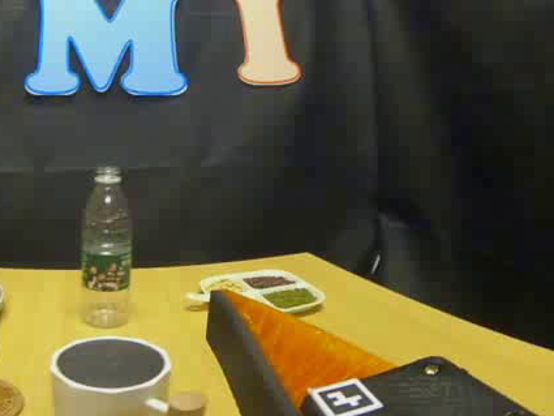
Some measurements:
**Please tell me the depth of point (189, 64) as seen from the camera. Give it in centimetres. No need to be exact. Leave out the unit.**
85

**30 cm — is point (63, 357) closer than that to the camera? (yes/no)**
Yes

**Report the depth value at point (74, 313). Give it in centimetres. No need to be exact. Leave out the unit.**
49

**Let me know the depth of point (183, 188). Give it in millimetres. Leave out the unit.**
881

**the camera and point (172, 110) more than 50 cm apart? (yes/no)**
Yes

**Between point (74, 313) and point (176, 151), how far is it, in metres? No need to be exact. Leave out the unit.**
0.48

